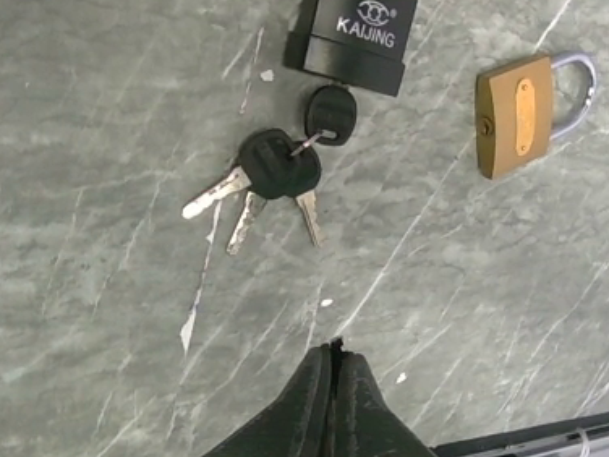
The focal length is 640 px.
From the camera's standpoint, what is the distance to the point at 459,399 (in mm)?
504

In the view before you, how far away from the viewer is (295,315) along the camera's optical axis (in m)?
0.381

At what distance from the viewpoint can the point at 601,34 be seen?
0.422m

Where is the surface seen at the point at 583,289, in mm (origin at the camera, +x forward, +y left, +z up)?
(536, -246, -53)

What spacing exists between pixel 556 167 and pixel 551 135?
0.039 meters

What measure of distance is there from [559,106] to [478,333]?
17.9 cm

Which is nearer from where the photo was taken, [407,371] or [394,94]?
[394,94]

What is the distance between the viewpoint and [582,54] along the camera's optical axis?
41.1cm

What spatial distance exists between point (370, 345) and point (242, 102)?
7.56 inches

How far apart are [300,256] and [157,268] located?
3.23 inches

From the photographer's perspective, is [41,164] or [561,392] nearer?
[41,164]

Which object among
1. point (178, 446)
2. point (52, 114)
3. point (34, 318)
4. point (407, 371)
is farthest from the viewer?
point (407, 371)

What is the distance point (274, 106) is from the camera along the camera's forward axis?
32.3cm

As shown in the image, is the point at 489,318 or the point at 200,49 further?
the point at 489,318

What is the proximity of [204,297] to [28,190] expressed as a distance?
0.341ft

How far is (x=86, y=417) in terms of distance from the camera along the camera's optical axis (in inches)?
13.24

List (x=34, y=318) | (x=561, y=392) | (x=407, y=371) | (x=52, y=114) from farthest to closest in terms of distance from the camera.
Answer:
(x=561, y=392), (x=407, y=371), (x=34, y=318), (x=52, y=114)

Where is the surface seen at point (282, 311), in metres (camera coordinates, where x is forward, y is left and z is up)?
(0.375, 0.012, -0.050)

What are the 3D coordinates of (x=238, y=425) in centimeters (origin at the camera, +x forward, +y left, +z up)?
(39.2, 4.1, -12.3)

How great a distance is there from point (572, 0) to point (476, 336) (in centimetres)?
24.5

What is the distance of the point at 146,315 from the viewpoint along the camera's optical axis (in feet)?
1.087

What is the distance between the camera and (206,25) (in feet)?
0.959

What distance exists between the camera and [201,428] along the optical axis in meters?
0.378
